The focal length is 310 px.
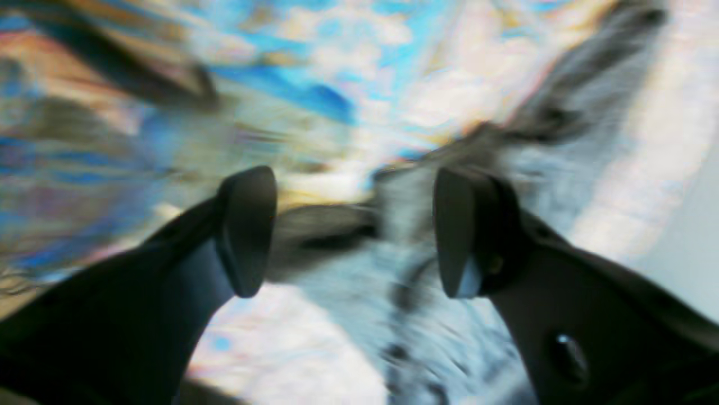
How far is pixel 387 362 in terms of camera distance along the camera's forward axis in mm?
305

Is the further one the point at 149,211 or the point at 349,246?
the point at 349,246

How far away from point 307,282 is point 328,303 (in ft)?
0.102

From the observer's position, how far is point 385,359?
300mm

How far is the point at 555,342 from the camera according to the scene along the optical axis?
0.066 m

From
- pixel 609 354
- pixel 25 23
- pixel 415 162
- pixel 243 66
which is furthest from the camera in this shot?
pixel 415 162

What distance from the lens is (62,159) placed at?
0.106 m

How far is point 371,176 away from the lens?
0.608ft

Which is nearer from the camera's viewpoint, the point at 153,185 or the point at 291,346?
the point at 153,185

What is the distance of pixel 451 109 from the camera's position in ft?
0.650

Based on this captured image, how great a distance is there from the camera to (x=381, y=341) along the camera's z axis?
0.919ft

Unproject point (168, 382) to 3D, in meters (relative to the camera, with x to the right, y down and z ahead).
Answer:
(-0.043, 0.039, 0.066)

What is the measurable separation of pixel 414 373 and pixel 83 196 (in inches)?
13.31

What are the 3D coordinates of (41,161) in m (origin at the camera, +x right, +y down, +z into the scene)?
(-0.111, -0.015, 0.103)

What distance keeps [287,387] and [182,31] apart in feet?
0.827

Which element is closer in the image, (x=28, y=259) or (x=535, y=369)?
(x=535, y=369)

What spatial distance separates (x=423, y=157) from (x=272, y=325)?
5.90 inches

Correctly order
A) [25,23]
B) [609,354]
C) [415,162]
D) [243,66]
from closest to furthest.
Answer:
[609,354] < [25,23] < [243,66] < [415,162]

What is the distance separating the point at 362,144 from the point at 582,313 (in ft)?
0.437

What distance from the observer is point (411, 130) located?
0.614ft

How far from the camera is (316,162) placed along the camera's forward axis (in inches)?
6.32

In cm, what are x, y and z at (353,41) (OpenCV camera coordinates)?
(-0.6, -7.8, 14.5)

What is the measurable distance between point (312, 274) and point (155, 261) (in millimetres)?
138
